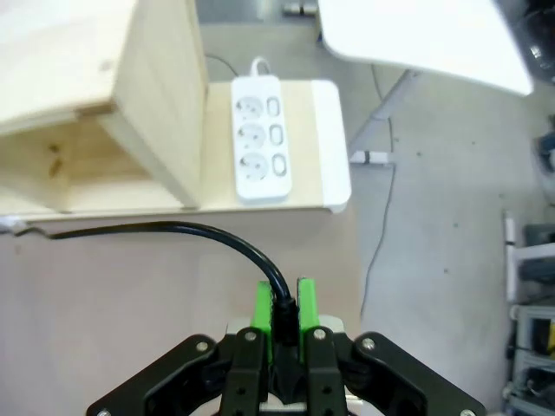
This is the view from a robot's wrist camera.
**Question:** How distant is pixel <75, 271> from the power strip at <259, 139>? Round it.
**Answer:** ~0.36 m

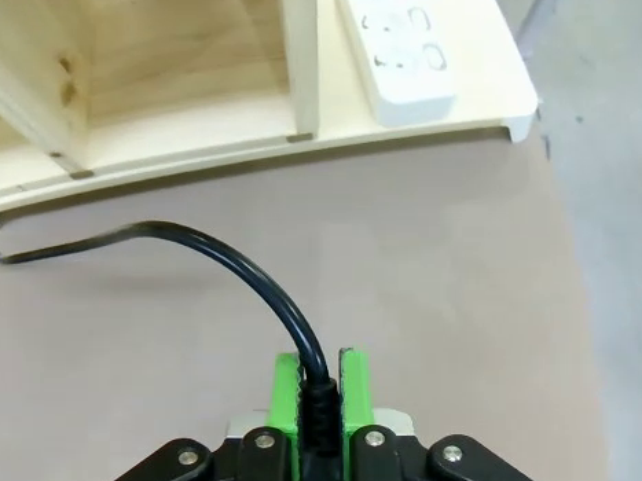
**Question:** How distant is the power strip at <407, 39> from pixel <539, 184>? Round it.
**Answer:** ~0.19 m

